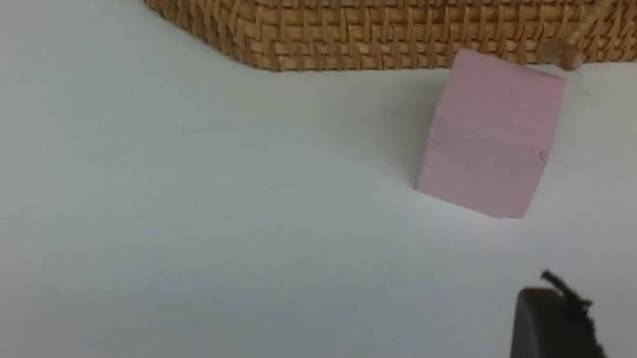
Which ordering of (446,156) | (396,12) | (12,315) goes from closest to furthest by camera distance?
(12,315)
(446,156)
(396,12)

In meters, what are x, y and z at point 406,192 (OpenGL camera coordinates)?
(0.028, -0.004, -0.271)

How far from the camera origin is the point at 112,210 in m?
0.255

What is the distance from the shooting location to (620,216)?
27.3cm

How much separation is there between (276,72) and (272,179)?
0.051 m

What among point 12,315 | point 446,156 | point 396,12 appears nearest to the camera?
point 12,315

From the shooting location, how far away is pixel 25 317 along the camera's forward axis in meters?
0.229

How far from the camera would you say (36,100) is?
28.2cm

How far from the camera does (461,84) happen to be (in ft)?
0.835

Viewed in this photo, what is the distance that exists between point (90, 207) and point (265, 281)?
5.8cm

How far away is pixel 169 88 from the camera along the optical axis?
0.956 ft

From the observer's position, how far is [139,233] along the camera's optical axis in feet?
0.821

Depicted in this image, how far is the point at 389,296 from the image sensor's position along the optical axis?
0.244 metres

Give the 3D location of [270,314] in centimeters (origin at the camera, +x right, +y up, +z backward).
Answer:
(-1.3, -3.7, -23.7)

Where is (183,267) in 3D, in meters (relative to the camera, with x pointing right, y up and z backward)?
(-0.038, -0.025, -0.244)

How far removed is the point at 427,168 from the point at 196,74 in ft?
0.298

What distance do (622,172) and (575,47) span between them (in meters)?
0.052

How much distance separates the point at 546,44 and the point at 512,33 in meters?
0.015

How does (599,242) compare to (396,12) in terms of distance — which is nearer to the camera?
(599,242)

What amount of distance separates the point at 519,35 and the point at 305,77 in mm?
78

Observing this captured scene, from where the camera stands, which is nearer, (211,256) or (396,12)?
(211,256)

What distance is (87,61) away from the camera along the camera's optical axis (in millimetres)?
297

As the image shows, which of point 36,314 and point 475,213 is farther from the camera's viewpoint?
point 475,213
